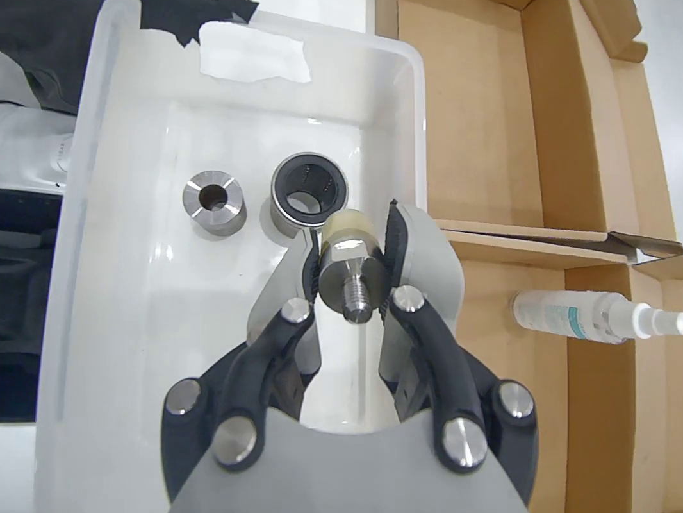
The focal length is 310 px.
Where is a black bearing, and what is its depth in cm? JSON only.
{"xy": [307, 192], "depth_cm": 23.8}
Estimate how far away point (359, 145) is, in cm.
29.5
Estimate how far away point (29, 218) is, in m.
0.452
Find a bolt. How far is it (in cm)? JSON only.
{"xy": [345, 273], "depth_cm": 10.7}
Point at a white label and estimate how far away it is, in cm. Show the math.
Position in the image: (253, 53)
Edge pixels: (199, 47), (306, 63)
Size in the image = √((306 − 199)² + (63 − 47)²) = 108 px
Actual size ≈ 7.2 cm
Distance from the camera = focal length × actual size ÷ size in the image = 310 × 7.2 ÷ 108 = 20.7 cm
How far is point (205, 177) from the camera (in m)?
0.205
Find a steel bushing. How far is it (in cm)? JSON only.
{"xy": [213, 202], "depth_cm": 21.6}
